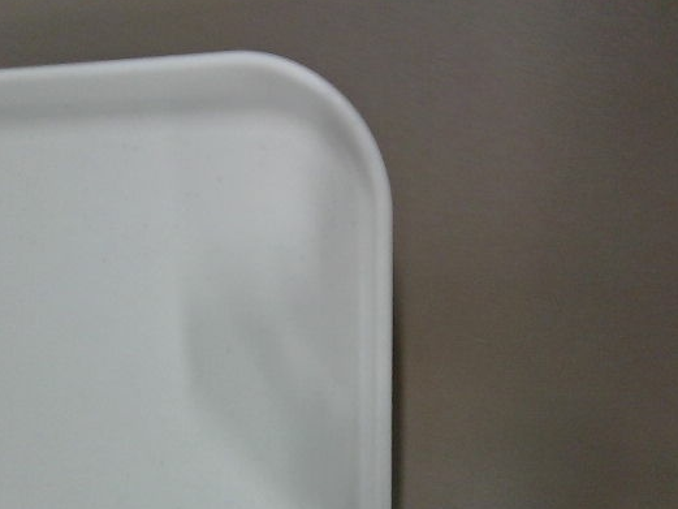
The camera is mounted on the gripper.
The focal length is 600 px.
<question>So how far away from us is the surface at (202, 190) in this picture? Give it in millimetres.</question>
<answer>about 183 millimetres</answer>
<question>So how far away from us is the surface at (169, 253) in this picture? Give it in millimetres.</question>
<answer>about 186 millimetres</answer>
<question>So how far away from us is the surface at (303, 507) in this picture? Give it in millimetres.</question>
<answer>about 182 millimetres</answer>
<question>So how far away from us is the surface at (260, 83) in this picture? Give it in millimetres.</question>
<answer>about 176 millimetres</answer>
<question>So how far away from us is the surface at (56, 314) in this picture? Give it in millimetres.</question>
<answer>about 193 millimetres</answer>
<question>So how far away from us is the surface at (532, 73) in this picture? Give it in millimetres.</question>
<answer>about 178 millimetres</answer>
